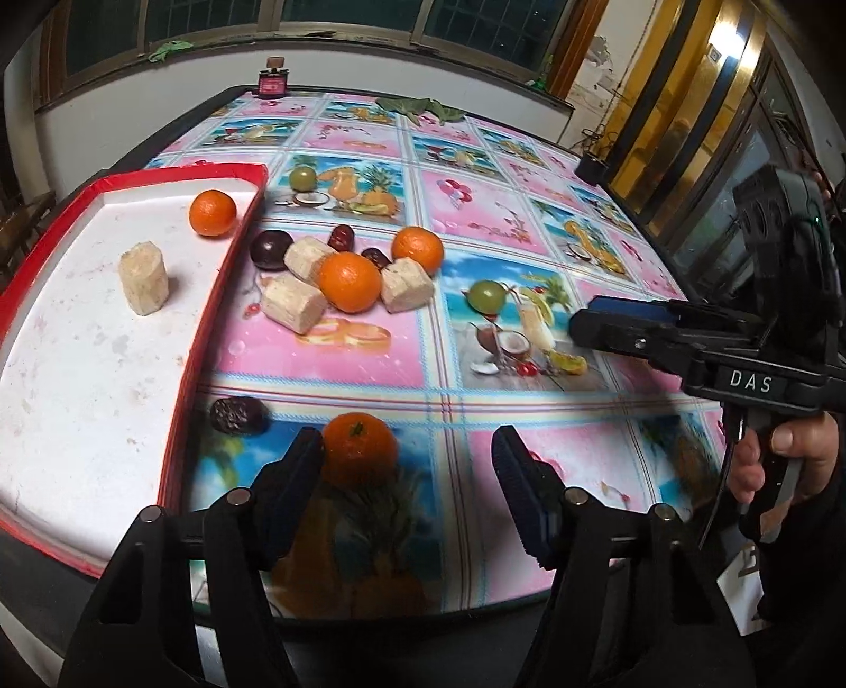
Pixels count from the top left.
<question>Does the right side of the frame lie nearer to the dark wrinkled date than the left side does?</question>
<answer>no</answer>
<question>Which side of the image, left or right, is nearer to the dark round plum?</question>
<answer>left</answer>
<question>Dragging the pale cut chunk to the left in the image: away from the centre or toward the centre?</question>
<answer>away from the centre</answer>
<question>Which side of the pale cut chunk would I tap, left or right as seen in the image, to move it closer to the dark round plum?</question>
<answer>left</answer>
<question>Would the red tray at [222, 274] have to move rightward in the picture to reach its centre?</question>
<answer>yes</answer>
